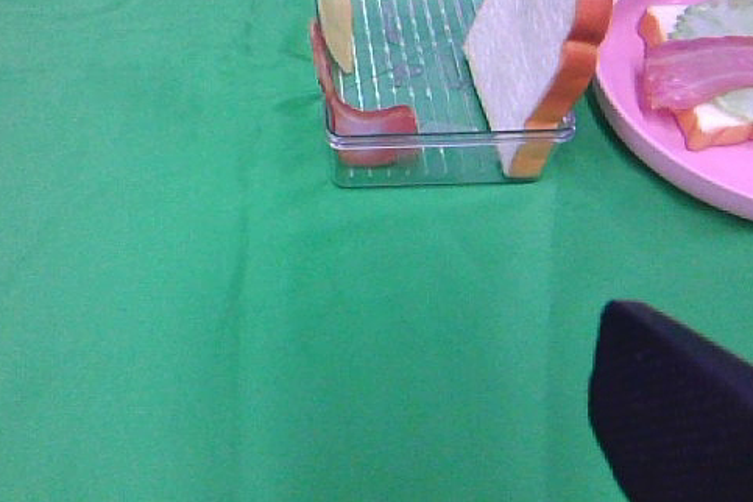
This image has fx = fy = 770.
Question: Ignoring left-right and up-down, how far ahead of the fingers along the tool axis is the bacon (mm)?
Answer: 342 mm

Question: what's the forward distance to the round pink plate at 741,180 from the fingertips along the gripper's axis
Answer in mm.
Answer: 302 mm

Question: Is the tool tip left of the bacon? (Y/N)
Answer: Y

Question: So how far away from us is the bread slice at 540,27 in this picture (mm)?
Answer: 400 mm

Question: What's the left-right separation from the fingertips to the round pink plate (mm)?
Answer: right: 263 mm

